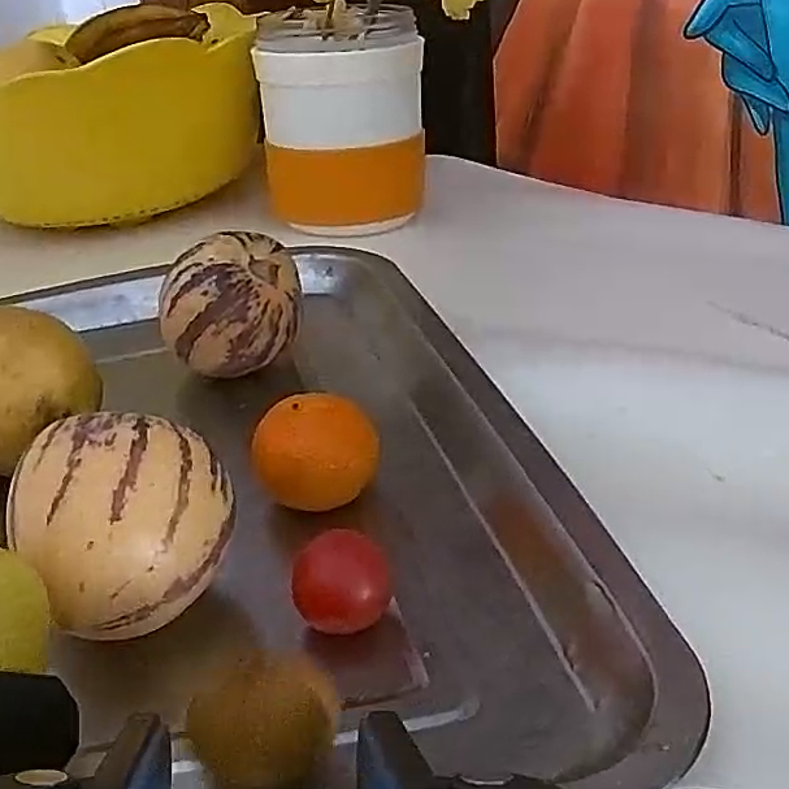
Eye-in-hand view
Input: If a bug swapped left and right in a detector, which object would it wrongly call the right one, the striped melon seen at (118, 503) or the red tomato seen at (342, 573)?
Output: The striped melon
Input: A guess about which side of the red tomato seen at (342, 573) the striped melon seen at (118, 503) is on turned out incorrect. Which side was guessed, left or right?
Output: Right
